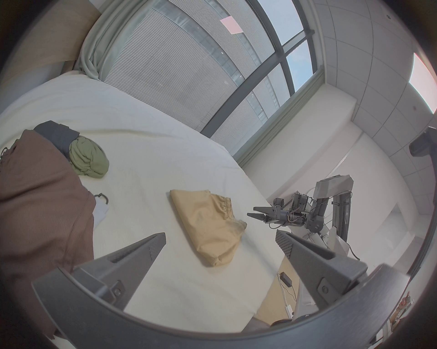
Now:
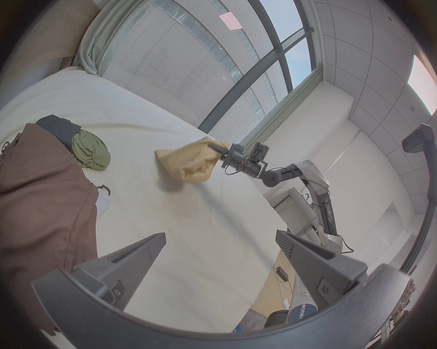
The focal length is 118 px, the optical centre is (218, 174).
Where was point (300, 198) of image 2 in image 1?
[304, 202]
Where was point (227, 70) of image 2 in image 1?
[229, 74]
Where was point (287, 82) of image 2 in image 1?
[289, 85]
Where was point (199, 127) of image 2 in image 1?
[201, 131]
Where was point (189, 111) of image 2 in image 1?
[191, 116]
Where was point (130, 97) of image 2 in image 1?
[131, 102]
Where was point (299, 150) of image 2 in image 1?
[302, 153]
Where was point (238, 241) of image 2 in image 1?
[240, 249]
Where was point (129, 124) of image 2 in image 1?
[129, 130]
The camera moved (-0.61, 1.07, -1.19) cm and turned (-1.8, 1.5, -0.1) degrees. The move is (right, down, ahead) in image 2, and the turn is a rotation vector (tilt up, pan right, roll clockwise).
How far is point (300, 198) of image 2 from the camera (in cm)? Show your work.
Match in image 1: (304, 202)
Lens distortion: too large to triangulate
Estimated depth ~ 201.6 cm
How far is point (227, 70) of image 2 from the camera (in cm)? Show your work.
Match in image 1: (229, 74)
Lens distortion: too large to triangulate
Estimated depth ~ 111.7 cm
